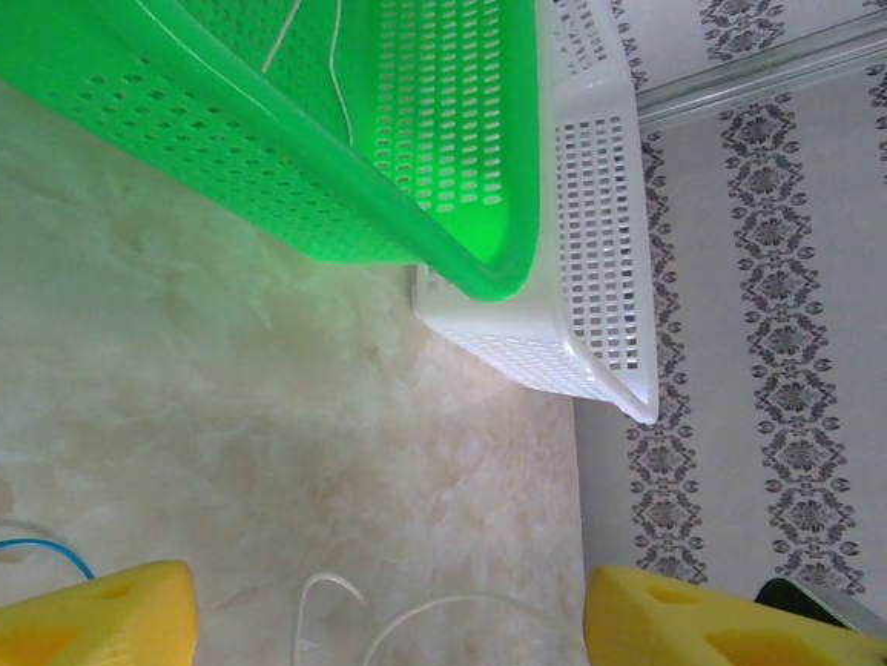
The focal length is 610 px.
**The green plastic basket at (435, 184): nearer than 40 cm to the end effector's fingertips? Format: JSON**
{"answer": true}

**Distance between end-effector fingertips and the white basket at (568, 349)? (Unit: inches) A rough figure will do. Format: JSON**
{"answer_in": 9}

